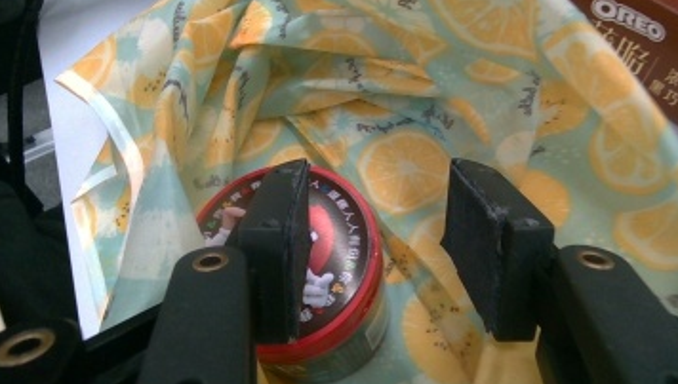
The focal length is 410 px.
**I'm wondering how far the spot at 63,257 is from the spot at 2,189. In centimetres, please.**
9.7cm.

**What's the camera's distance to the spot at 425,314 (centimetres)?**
17.9cm.

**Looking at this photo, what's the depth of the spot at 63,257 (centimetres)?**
29.0cm.

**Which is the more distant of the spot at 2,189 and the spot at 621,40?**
The spot at 2,189.

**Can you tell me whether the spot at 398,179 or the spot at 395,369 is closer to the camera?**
The spot at 395,369.

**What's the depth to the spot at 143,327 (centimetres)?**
6.9cm.

